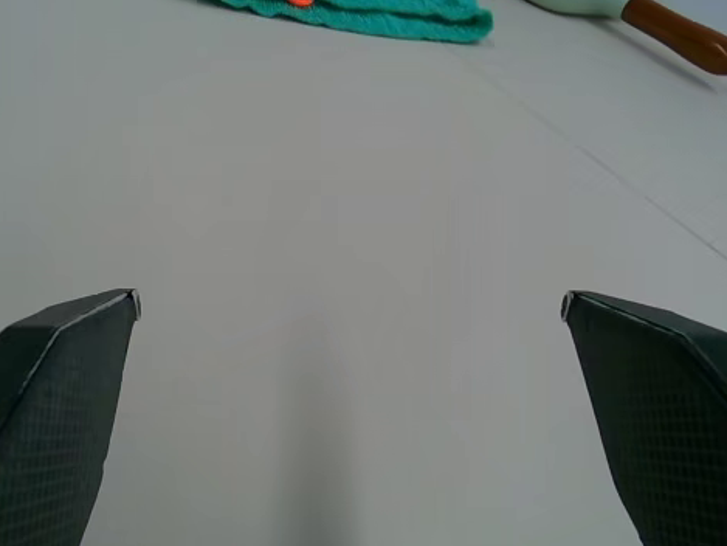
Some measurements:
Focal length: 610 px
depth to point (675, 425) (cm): 7
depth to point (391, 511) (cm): 15
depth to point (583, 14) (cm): 63
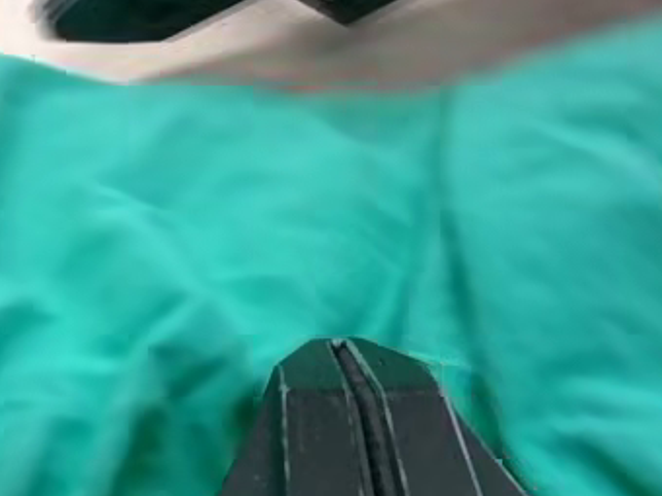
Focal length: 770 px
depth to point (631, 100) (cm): 14
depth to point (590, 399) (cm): 10
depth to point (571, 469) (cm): 9
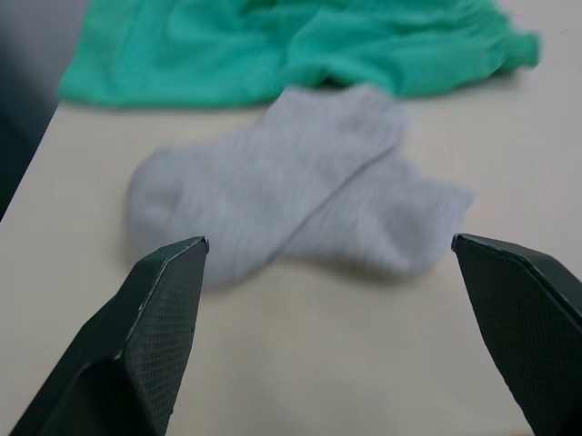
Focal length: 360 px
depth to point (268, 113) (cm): 24
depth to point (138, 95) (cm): 29
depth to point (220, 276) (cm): 16
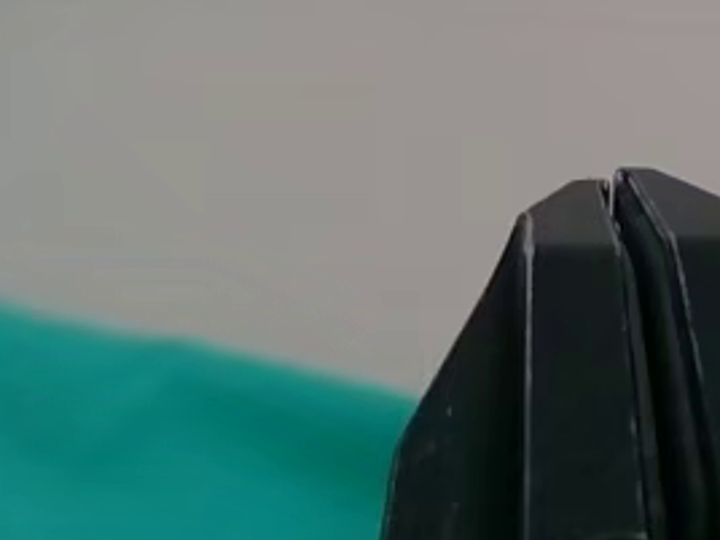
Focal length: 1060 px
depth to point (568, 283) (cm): 7
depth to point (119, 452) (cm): 20
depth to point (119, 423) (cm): 20
